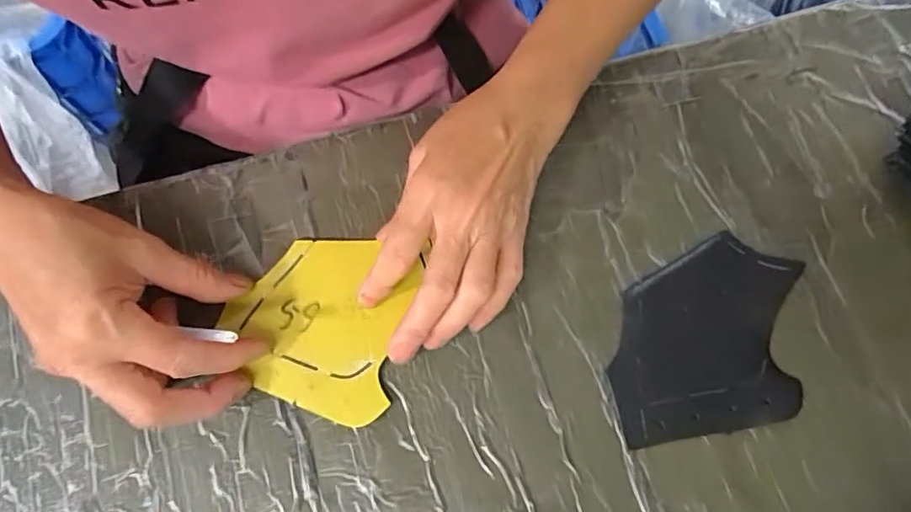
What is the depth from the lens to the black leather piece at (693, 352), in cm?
31.2
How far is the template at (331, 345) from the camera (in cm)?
30.7
